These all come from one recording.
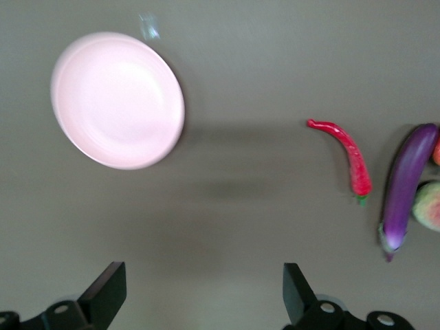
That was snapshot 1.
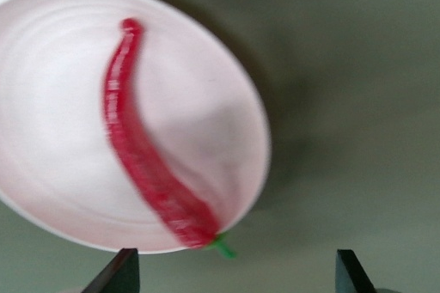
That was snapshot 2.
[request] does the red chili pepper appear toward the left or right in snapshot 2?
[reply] Left.
